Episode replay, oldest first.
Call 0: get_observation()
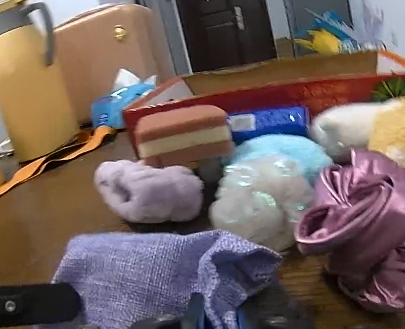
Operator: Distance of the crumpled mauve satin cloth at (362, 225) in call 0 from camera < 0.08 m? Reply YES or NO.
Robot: NO
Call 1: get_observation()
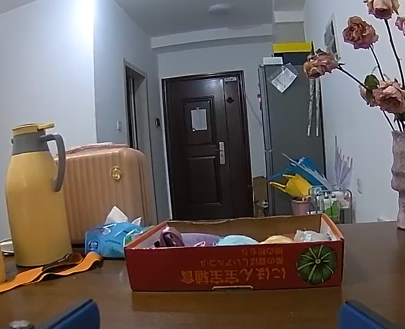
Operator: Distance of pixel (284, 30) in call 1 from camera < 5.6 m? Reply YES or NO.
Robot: YES
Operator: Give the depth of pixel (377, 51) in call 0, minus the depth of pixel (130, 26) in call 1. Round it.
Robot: -3.63 m
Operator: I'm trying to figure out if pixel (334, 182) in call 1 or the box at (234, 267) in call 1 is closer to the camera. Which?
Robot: the box at (234, 267) in call 1
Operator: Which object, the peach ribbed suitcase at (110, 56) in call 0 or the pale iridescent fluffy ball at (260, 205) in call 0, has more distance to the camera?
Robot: the peach ribbed suitcase
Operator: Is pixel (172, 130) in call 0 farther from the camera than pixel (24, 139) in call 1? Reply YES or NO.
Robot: NO
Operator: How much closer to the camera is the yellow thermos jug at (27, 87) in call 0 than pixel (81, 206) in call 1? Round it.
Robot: 0.28 m
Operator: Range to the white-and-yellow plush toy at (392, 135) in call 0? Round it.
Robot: 0.23 m
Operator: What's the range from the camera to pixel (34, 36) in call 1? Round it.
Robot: 3.20 m
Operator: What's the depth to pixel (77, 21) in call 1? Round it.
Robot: 3.14 m
